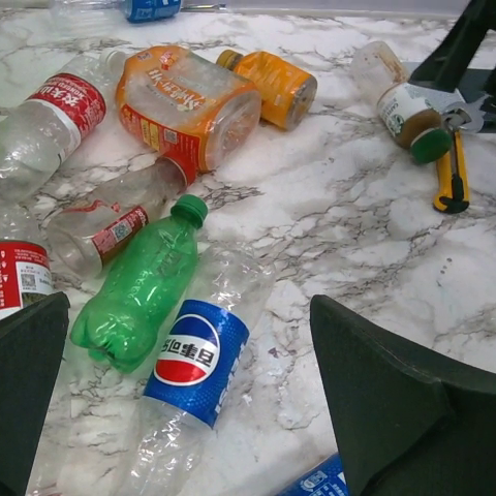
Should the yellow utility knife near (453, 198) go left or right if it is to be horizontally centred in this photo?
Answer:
Left.
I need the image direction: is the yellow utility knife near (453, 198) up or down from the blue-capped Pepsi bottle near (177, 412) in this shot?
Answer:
Up.
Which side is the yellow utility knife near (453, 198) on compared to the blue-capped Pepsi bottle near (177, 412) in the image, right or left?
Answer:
Right.
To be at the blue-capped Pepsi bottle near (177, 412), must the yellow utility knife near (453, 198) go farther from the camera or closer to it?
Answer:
Closer.
